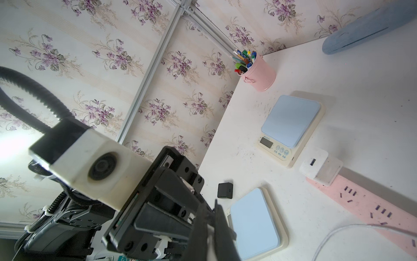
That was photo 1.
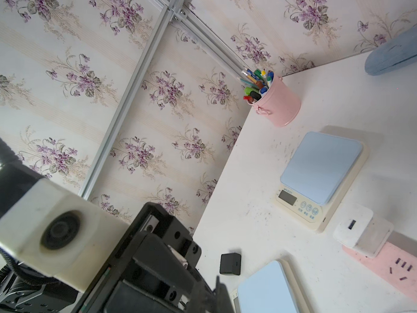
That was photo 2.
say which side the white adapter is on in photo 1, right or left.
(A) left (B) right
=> (B)
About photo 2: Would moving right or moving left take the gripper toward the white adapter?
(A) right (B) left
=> (A)
